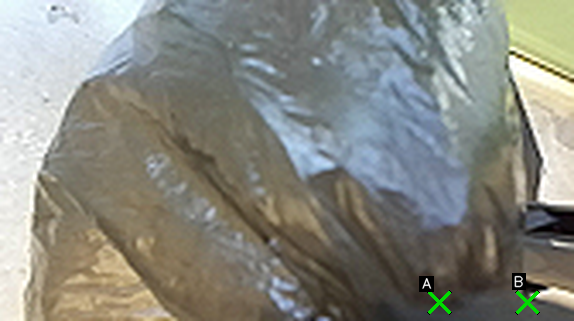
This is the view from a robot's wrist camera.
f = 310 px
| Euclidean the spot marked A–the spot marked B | 2 in |
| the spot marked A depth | 5 in |
